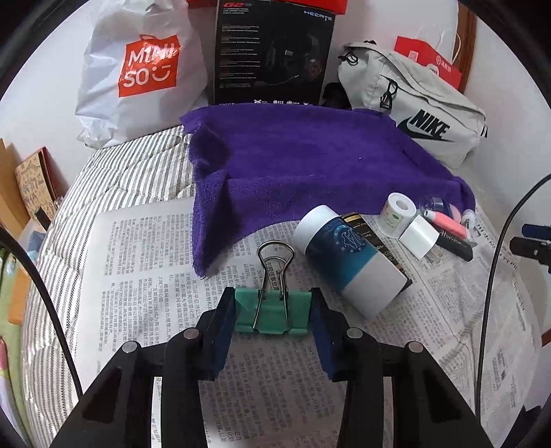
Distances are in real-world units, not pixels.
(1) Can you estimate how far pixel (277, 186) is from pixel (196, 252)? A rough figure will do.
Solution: 7 cm
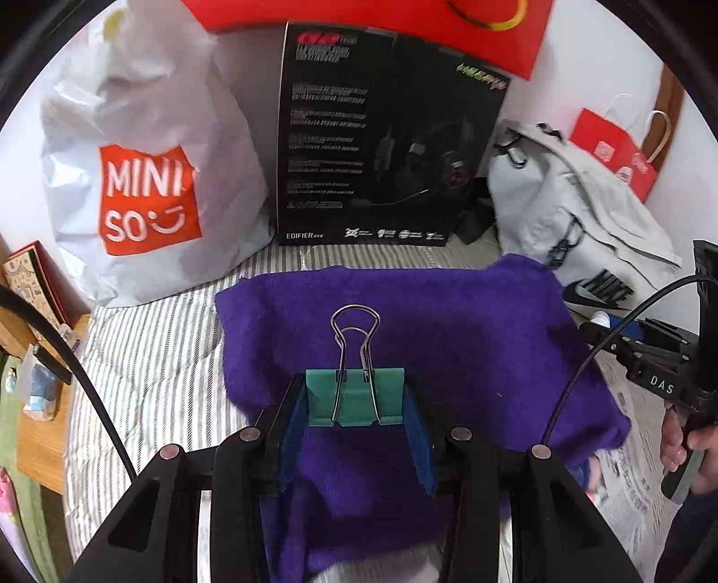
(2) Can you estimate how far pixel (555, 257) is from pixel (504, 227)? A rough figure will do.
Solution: 9 cm
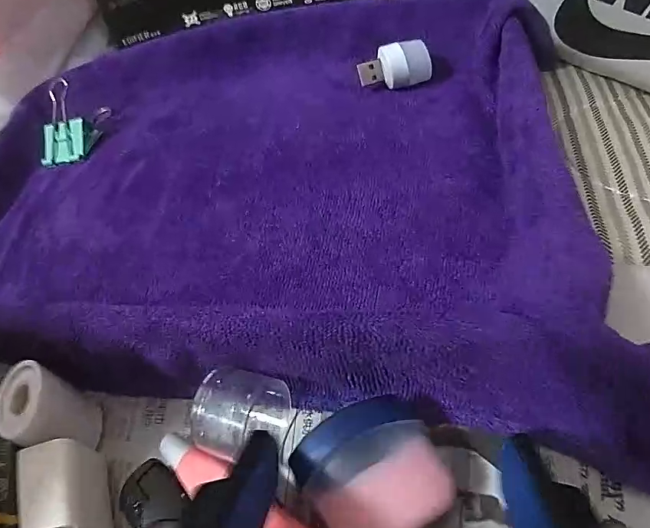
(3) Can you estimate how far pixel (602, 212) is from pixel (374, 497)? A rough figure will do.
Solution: 14 cm
